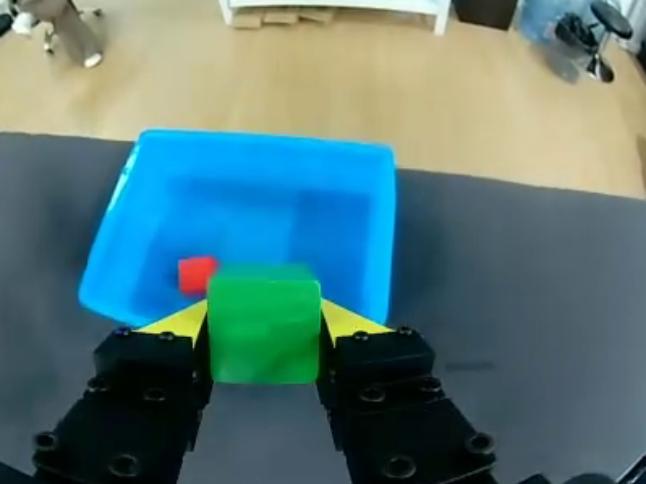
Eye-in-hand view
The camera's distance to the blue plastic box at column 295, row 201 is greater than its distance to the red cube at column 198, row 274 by 5.2 centimeters.
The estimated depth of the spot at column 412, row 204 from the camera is 32.0 centimeters.
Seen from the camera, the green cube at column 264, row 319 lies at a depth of 9.9 centimeters.
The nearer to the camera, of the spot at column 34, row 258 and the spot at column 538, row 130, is the spot at column 34, row 258.
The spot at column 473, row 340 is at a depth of 27.6 centimeters.
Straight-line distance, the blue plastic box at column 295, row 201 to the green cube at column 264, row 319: 22.9 centimeters.
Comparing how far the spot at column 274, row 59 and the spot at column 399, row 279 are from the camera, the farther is the spot at column 274, row 59.
